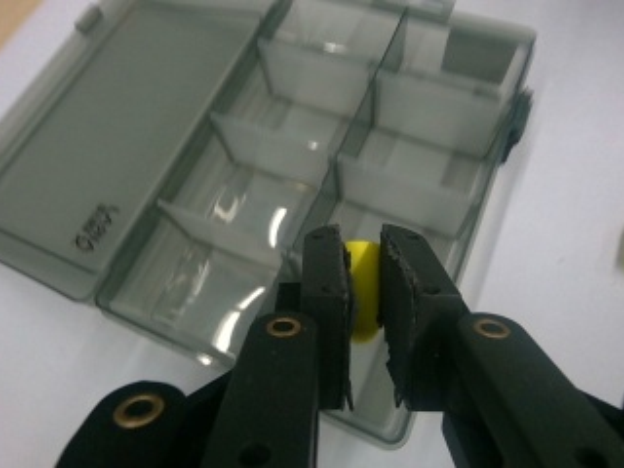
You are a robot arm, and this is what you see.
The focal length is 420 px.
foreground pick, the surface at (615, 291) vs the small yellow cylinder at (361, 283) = small yellow cylinder at (361, 283)
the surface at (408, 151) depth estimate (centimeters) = 23
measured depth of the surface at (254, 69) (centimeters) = 22
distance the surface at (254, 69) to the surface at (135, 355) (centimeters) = 16
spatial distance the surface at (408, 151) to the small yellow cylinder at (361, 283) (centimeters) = 16
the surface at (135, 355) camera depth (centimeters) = 20
